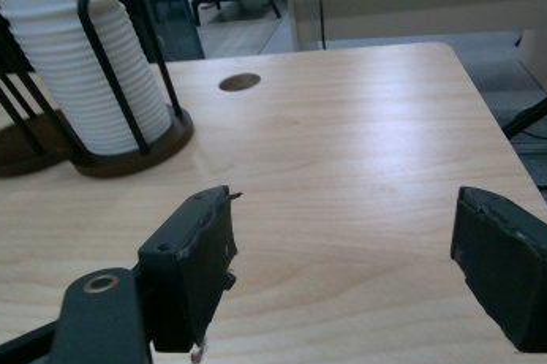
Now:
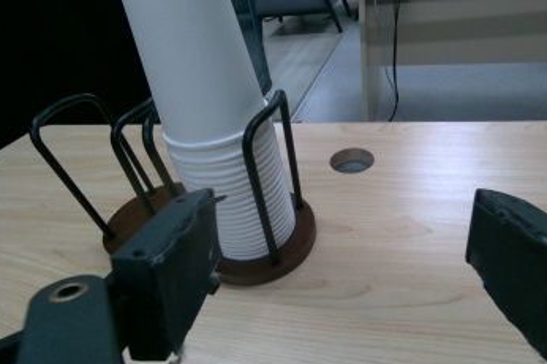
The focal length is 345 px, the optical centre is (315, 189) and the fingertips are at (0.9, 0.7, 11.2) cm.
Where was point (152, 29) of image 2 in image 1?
out of view
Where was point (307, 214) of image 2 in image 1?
[185, 118]
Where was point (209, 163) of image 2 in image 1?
[47, 35]
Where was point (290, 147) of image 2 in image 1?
[159, 57]
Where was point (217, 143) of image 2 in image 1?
[51, 12]
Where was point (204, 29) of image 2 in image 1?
out of view
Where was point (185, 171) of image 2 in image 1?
[30, 48]
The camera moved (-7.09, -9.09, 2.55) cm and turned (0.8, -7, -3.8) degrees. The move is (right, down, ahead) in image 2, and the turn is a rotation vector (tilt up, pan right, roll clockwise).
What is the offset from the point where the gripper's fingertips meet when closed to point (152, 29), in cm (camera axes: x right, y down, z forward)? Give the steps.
Match in image 1: out of view, so can't triangulate
Estimated depth ≈ 18.1 cm
Right of the camera = (x − centre x) × depth ÷ focal length = (152 − 315) × 18.1 ÷ 345 = -8.6 cm
Down from the camera = (y − centre y) × depth ÷ focal length = (29 − 189) × 18.1 ÷ 345 = -8.4 cm
Offset = (right, down, depth) − fingertips = (-8.6, -8.4, 18.1) − (0.9, 0.7, 11.2) = (-9.5, -9.1, 6.9) cm
Would the fingertips close on that exact spot? no
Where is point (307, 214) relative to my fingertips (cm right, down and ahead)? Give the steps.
Match in image 1: (185, 118)
Lens distortion: small
Corrected for the turn = (185, 118) rotated by (-0.8, 7, 3.8) degrees = (236, 119)
Shift in y = 119 − 214 = -95 px
Pixels from centre = 119 − 189 = -70 px
Depth = (focal length × move down − pixels from centre × move ahead) ÷ shift = (345 × (-9.09) − (-70) × 2.55) ÷ (-95) = (-3136.05 − (-178.5)) ÷ (-95) = -2957.55 ÷ (-95) = 31.1 cm
Right of the camera = (x − centre x) × depth ÷ focal length = (307 − 315) × 31.1 ÷ 345 = -0.7 cm
Down from the camera = (y − centre y) × depth ÷ focal length = (214 − 189) × 31.1 ÷ 345 = 2.3 cm
Offset = (right, down, depth) − fingertips = (-0.7, 2.3, 31.1) − (0.9, 0.7, 11.2) = (-1.6, 1.6, 19.9) cm
Would the fingertips close on that exact spot? no
